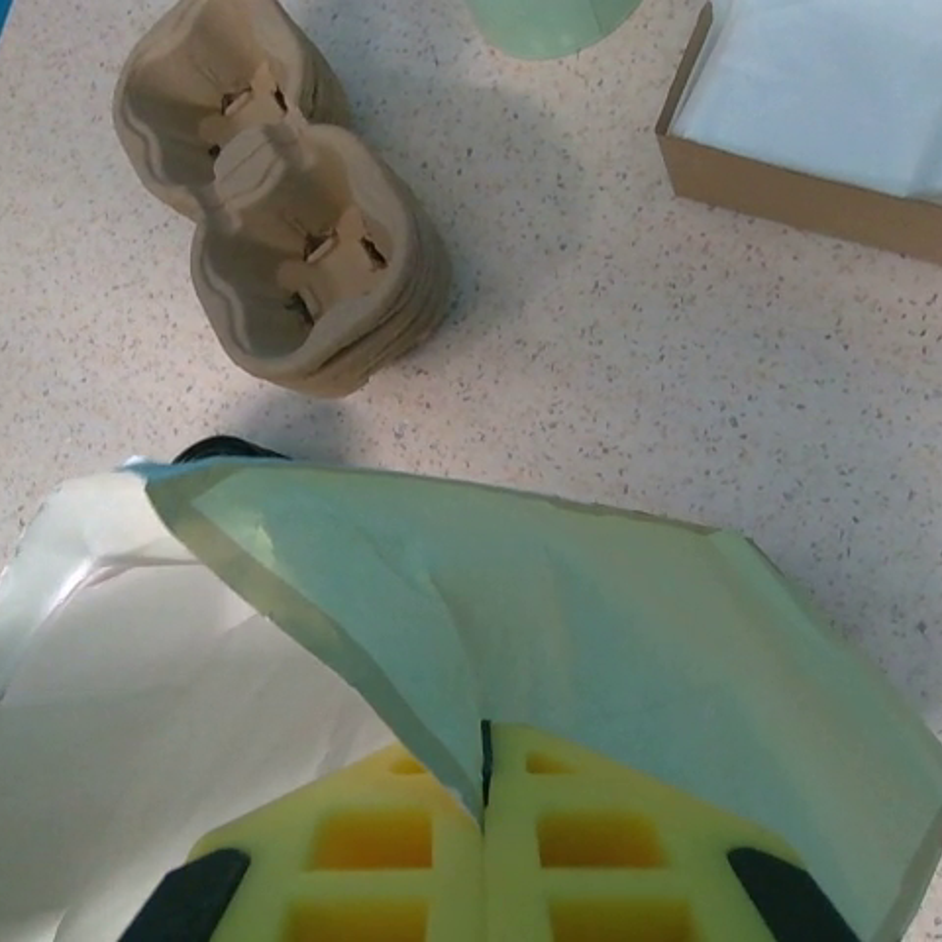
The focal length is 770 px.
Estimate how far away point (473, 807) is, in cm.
6.9
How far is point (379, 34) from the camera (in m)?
0.442
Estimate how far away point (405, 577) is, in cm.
9.1
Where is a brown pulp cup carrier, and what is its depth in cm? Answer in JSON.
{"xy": [320, 263], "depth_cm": 38.6}
